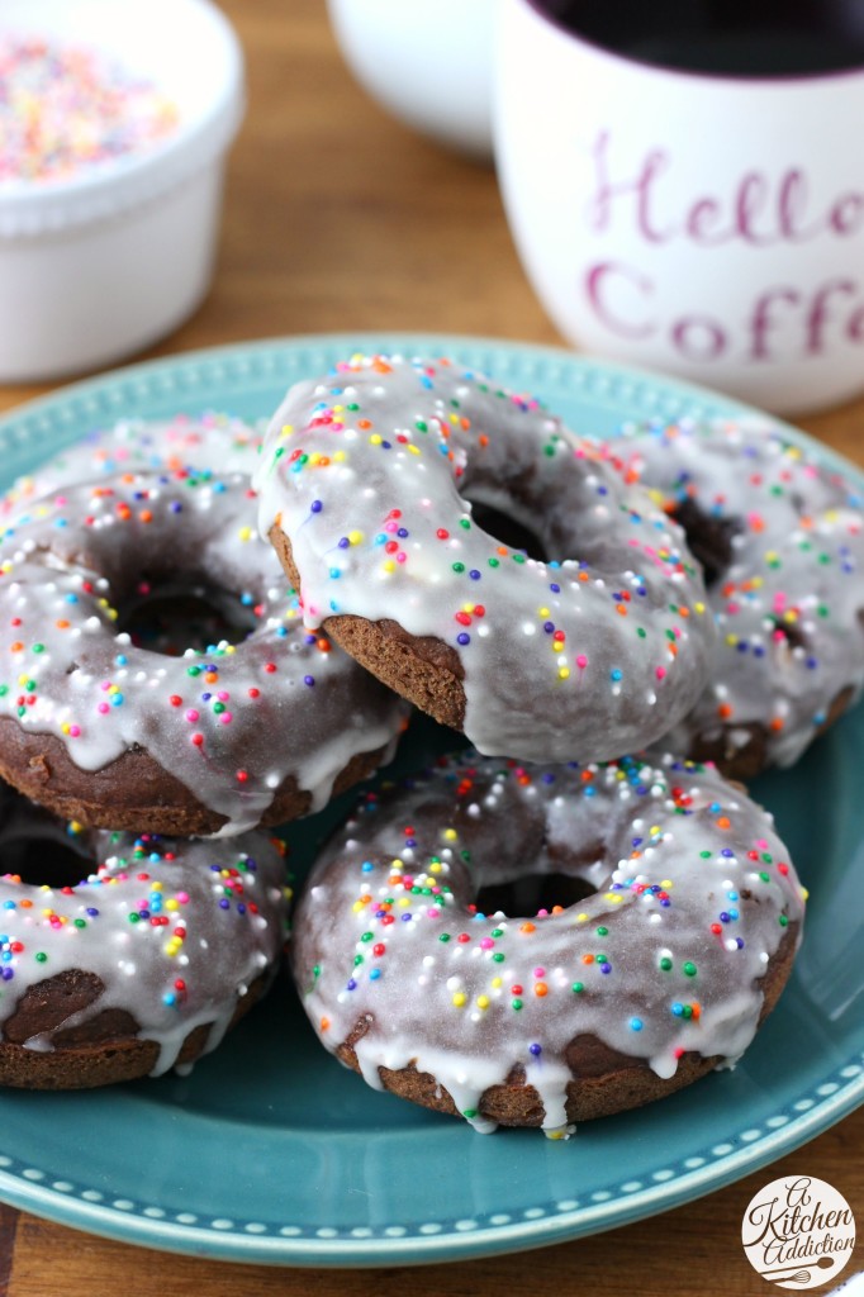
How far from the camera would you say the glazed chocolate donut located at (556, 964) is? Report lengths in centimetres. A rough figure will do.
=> about 39 centimetres
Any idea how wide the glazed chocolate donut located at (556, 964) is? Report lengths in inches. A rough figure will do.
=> about 3 inches
